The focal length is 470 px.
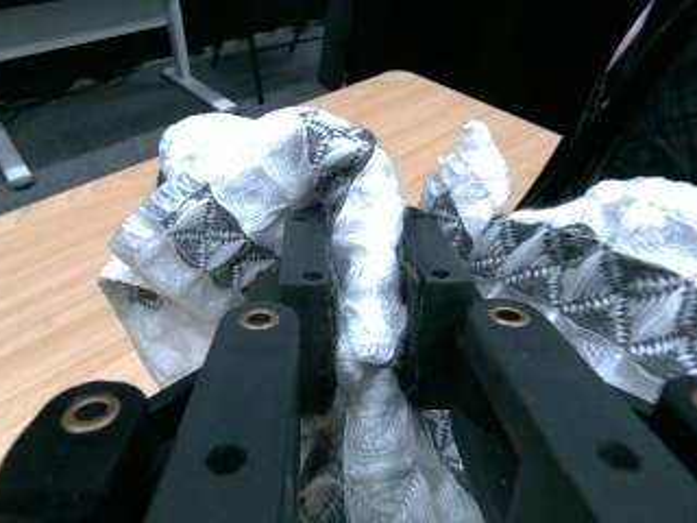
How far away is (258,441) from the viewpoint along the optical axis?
5.2 centimetres

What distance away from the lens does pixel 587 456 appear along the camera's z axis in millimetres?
51

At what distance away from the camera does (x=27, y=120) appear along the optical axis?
169.5 cm

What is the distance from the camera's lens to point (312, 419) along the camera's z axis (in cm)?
8.7

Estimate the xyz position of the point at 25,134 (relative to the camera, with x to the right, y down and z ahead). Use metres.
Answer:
(-1.168, -0.460, 1.631)

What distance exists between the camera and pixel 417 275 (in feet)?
0.279

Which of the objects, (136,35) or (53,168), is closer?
(53,168)

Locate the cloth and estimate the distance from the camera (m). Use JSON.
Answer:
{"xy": [362, 271], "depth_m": 0.090}

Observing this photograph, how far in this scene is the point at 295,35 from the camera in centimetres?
233.1

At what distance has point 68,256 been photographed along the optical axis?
1.090ft

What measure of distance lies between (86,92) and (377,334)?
2220 mm

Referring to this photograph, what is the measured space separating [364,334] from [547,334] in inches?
1.15

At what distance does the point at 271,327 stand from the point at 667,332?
0.073 metres

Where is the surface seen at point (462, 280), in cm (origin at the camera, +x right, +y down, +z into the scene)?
(1.9, 0.3, 8.2)

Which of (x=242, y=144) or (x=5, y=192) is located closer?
(x=242, y=144)

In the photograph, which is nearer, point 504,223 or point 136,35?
point 504,223

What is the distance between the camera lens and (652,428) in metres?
0.064

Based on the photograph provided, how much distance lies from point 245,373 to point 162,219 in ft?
0.173
